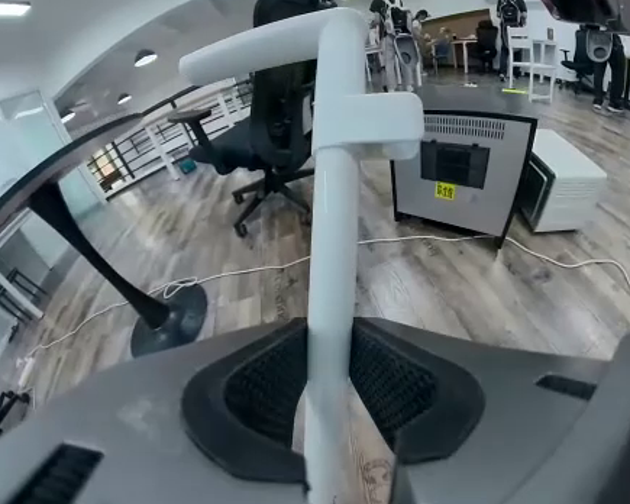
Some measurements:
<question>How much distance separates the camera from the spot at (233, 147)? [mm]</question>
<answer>806 mm</answer>
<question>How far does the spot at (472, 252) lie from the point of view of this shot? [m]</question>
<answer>0.682 m</answer>
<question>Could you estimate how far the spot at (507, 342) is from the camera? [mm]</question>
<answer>469 mm</answer>
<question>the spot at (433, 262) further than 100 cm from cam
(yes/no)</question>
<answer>no</answer>
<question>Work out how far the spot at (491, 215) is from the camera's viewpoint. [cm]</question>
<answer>56.2 cm</answer>
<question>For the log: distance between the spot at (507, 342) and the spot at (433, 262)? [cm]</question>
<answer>34.6 cm</answer>
